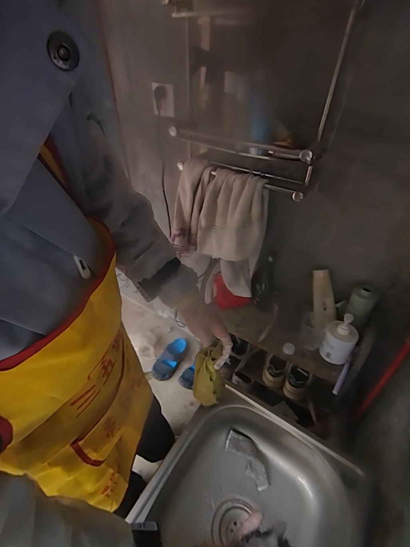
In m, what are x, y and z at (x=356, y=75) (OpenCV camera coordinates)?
(0.387, -0.504, 0.658)

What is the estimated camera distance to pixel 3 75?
119 mm

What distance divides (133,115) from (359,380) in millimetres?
1263

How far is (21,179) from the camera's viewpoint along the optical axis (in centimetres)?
14.5

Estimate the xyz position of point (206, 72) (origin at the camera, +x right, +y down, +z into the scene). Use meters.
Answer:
(0.004, -0.498, 0.641)

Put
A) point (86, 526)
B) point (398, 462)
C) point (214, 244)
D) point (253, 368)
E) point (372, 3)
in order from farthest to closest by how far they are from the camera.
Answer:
point (253, 368)
point (214, 244)
point (398, 462)
point (372, 3)
point (86, 526)

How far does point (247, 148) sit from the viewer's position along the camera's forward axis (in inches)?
24.52

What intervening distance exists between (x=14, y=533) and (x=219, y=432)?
21.50 inches

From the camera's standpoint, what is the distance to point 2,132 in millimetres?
132

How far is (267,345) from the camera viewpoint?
82.4 centimetres

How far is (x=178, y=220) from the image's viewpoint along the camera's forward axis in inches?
33.98

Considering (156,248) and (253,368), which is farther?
(253,368)

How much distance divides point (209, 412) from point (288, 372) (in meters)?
0.389

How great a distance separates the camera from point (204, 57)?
633mm

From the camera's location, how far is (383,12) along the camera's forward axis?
43.0cm

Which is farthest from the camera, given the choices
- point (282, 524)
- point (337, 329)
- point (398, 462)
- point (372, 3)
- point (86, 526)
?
point (337, 329)

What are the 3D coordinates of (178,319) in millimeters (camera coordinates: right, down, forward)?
(-160, 274, 1533)

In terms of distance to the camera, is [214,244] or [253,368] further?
[253,368]

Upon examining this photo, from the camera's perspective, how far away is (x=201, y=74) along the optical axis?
2.162ft

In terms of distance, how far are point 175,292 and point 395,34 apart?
0.609 metres

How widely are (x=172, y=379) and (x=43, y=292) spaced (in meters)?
1.298

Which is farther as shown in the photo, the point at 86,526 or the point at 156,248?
the point at 156,248

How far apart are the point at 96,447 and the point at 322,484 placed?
505 mm
